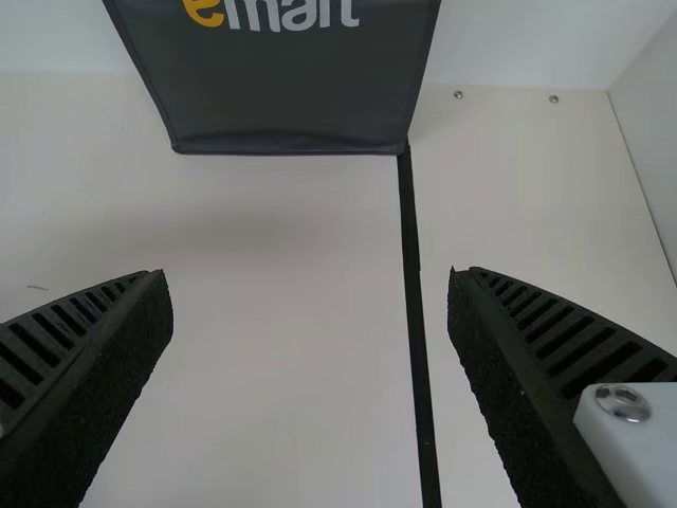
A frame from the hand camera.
What depth would a depth sensor at the camera report for pixel column 88, row 442 (centimeters)? Format: JSON
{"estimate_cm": 7.6}
Identify whichever of pixel column 546, row 141 and pixel column 202, row 484 lies farther from the camera. Format: JSON
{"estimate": "pixel column 546, row 141"}
What's the range from the camera to pixel column 635, row 58 (centimeters)? Format: JSON
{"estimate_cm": 55.3}
Roughly how far is pixel column 143, row 53 from pixel column 88, row 442 in the actual scene (centimeters)? Format: JSON
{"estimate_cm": 41.9}
Q: distance between pixel column 635, row 58 and pixel column 202, row 484 (centimeters)? Format: JSON
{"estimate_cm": 72.5}
